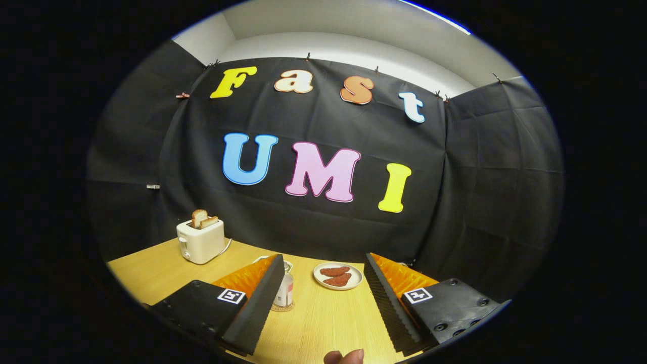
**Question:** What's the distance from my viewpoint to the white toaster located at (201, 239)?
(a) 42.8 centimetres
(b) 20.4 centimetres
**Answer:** (a)

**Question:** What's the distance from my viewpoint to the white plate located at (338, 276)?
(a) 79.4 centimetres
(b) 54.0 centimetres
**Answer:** (b)

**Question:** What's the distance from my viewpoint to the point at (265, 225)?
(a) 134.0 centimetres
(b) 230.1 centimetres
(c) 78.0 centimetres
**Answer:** (c)

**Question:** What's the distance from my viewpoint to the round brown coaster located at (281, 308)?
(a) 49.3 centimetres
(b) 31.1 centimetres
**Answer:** (b)

